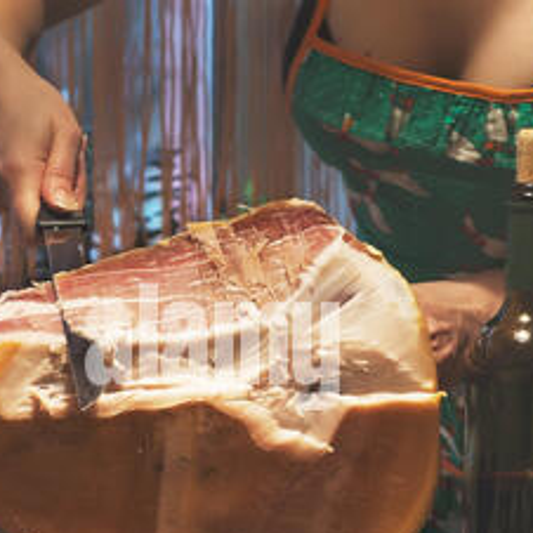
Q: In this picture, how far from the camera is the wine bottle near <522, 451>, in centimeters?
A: I'd say 136.7 cm.
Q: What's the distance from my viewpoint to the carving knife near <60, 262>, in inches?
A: Around 55.1 in.
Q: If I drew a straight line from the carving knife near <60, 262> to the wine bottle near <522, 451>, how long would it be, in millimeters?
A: approx 312 mm
